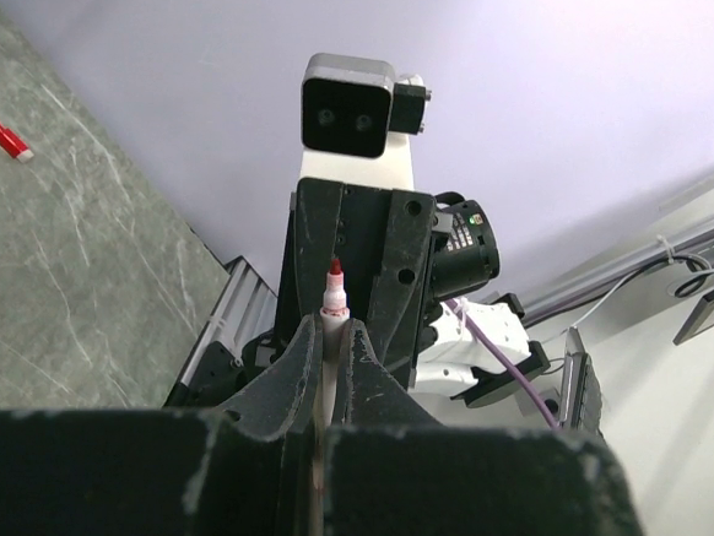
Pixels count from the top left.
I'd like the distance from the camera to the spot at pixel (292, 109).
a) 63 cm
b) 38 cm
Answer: a)
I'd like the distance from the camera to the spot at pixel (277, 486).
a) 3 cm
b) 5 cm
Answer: b)
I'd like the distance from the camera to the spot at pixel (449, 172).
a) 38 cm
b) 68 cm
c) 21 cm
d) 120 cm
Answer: b)
